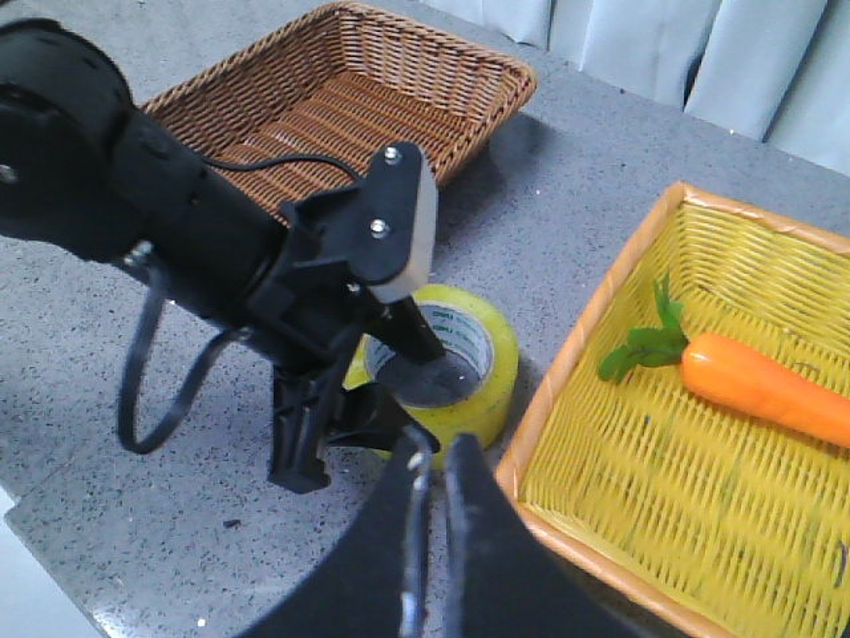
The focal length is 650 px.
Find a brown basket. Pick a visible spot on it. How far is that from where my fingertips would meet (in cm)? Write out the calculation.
Where the fingertips would meet: pixel (434, 481), depth ≈ 11.7 cm
Brown basket: pixel (355, 79), depth ≈ 64.3 cm
Ahead = object depth - fingertip depth = 64.3 - 11.7 = 52.6 cm
Right of the fingertips ≈ -7.4 cm
Down from the fingertips ≈ -25.4 cm
Distance = √(ahead² + right² + down²) = √(52.6² + (-7.4)² + (-25.4)²) = 58.9 cm
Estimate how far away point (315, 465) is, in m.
0.276
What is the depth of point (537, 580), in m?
0.070
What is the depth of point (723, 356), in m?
0.393
